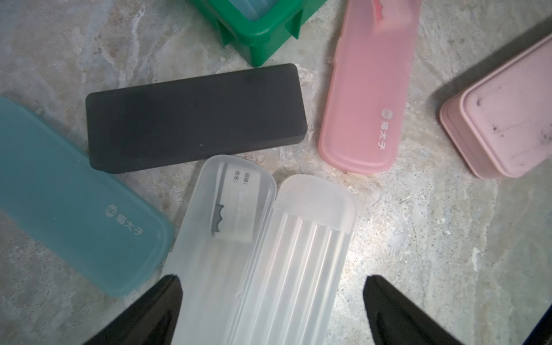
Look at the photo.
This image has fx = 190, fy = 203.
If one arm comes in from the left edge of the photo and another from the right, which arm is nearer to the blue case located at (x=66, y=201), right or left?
left
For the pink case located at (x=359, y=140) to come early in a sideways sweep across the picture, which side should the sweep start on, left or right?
right
